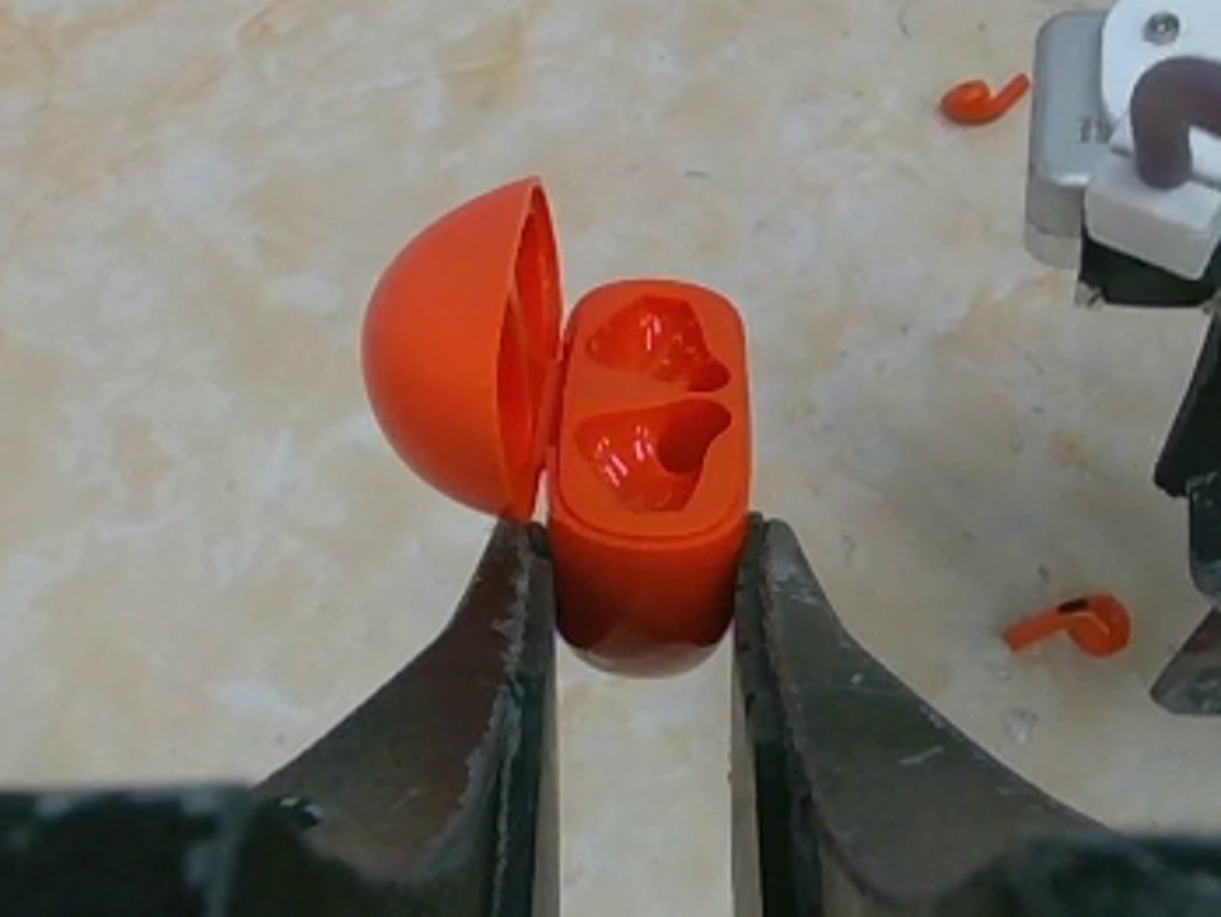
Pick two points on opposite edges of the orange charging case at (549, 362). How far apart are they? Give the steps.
Physical span ≈ 4.6 cm
Edge pixels: (428, 230), (736, 566)
Span in the image = √((736 - 428)² + (566 - 230)²) = 456 px
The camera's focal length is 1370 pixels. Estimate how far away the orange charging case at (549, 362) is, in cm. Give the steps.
Distance from the camera = focal length · physical span / span in the image = 1370 · 4.6 / 456 = 13.8 cm
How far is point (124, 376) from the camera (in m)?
0.426
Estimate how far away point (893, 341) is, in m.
0.419
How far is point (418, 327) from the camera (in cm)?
13.0
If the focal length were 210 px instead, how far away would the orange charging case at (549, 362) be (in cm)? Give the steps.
Distance from the camera = focal length · physical span / span in the image = 210 · 4.6 / 456 = 2.1 cm
